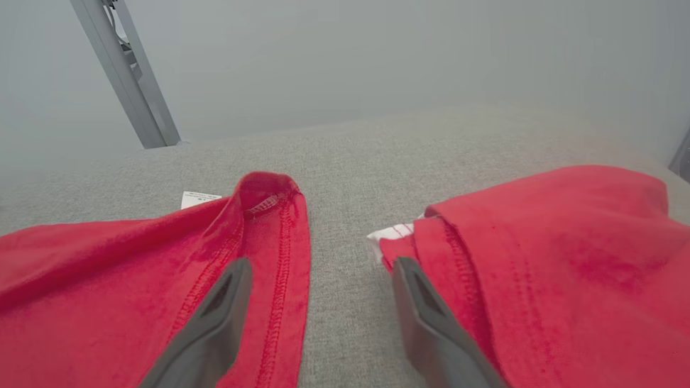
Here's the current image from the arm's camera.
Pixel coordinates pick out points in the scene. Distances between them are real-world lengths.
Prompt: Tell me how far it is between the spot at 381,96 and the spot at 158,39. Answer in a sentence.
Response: The spot at 381,96 and the spot at 158,39 are 36.7 centimetres apart.

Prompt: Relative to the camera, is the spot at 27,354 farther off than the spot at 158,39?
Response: No

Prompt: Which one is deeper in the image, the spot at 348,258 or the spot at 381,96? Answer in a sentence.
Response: Given the spot at 381,96 and the spot at 348,258, the farther one from the lens is the spot at 381,96.

